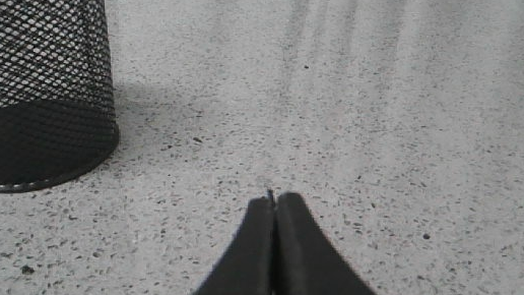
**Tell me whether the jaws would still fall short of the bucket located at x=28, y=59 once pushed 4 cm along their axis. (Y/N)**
Y.

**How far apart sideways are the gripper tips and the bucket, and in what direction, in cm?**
Left 9.8 cm.

